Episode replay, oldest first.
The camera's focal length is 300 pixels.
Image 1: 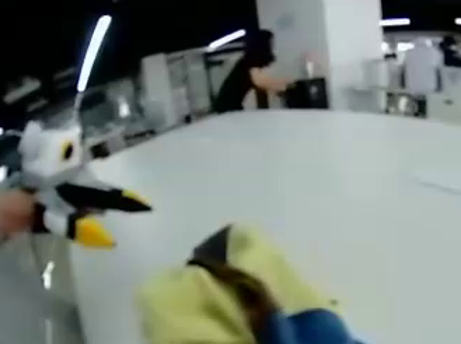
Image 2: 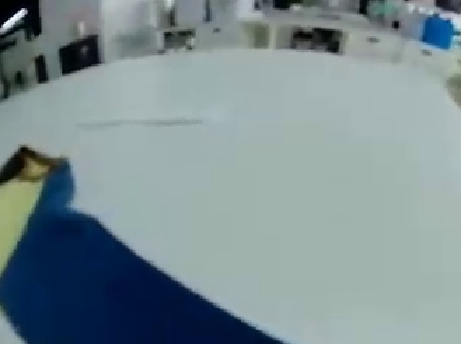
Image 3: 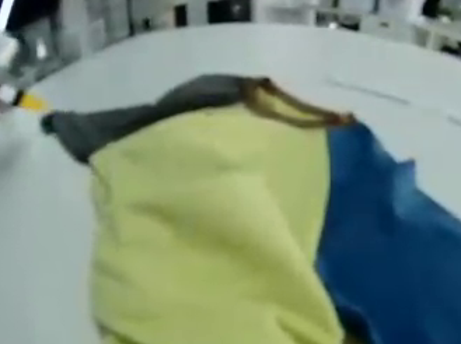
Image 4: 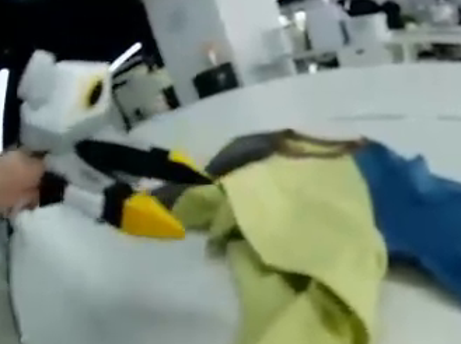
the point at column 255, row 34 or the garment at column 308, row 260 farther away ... The point at column 255, row 34
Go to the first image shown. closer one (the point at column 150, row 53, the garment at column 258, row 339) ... The garment at column 258, row 339
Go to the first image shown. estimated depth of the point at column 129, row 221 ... 61 centimeters
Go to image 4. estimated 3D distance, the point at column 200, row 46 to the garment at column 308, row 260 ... 297 centimeters
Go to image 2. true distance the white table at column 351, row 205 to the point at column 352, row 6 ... 588 centimeters
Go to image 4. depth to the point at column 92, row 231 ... 52 centimeters
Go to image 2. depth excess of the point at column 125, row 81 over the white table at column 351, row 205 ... 50 centimeters
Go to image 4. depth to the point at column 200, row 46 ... 280 centimeters
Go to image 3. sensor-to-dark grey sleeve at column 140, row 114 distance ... 38 centimeters
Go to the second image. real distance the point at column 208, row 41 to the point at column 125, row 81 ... 171 centimeters
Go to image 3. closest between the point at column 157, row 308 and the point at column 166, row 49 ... The point at column 157, row 308
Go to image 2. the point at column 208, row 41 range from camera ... 226 centimeters
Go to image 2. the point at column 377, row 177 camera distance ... 29 centimeters
